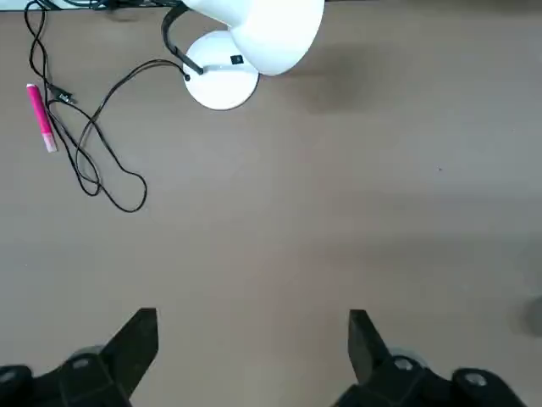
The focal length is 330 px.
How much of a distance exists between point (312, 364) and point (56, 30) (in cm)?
81.1

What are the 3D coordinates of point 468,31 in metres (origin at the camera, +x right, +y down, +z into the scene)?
(0.342, -0.307, 0.567)

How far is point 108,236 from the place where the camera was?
652 mm

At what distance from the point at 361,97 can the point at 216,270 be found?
1.390 ft

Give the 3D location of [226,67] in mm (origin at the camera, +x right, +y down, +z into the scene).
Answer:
(-82, -251, 584)

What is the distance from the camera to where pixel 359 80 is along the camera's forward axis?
1.930 feet

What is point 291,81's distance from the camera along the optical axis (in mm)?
598

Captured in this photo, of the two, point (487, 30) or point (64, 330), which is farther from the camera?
point (64, 330)

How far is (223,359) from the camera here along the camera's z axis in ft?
2.17

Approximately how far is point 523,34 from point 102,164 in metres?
0.80

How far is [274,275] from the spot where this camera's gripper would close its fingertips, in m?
0.49

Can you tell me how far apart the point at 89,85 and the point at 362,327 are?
27.30 inches

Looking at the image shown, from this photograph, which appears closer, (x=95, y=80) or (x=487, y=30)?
(x=487, y=30)

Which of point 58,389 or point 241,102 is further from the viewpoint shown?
point 241,102

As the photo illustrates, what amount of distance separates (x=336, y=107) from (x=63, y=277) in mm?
640

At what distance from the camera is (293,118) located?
60.4 centimetres

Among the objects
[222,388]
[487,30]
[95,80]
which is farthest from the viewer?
[222,388]

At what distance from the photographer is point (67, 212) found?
0.65m

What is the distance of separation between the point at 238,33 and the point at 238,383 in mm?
629

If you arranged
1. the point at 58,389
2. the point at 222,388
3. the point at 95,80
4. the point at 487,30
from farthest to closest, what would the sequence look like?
the point at 222,388 > the point at 95,80 > the point at 487,30 > the point at 58,389

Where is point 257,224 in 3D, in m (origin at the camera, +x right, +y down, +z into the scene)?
(-0.028, 0.031, 0.627)

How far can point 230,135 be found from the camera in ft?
2.02

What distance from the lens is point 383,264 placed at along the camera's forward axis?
61.7 centimetres

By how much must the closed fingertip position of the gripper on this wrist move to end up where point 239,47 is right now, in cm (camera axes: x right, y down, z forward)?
(-2.7, -22.2, 19.2)

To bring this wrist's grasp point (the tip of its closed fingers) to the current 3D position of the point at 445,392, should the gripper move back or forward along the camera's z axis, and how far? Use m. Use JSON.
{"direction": "back", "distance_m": 0.064}

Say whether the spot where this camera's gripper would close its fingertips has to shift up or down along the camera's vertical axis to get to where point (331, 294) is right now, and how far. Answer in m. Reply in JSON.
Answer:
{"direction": "down", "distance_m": 0.115}

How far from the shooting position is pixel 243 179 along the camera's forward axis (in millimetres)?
621
